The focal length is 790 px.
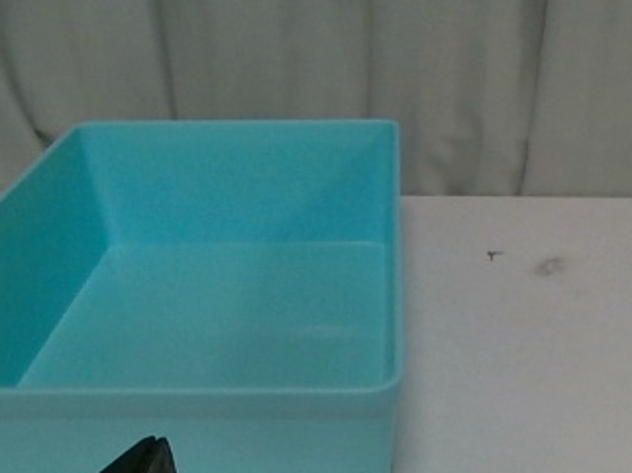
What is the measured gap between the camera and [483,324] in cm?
56.3

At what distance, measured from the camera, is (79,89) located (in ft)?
2.176

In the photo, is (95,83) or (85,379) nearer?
(85,379)

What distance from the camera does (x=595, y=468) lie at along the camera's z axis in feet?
1.402

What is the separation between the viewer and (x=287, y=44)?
627mm

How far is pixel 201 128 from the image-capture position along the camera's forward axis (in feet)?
1.968

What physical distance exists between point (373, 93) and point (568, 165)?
0.175m

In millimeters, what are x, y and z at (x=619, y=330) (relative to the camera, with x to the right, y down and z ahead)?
(220, 68, 546)

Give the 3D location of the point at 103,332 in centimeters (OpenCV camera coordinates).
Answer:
(-14.3, 6.6, 54.8)

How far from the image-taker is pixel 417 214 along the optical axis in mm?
730

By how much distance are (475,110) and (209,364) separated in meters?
0.298

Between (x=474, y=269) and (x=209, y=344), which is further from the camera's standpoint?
(x=474, y=269)

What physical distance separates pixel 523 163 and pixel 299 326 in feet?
0.838

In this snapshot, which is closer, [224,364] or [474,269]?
[224,364]

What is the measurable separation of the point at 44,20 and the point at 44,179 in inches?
6.18

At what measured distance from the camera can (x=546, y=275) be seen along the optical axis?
0.623m

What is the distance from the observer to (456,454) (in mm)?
444

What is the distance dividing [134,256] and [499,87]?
0.322 m

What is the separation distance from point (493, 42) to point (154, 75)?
0.269 metres

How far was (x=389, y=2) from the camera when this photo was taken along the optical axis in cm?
60.3

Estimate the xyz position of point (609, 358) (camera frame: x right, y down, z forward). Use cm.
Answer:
(20.1, 8.3, 51.6)
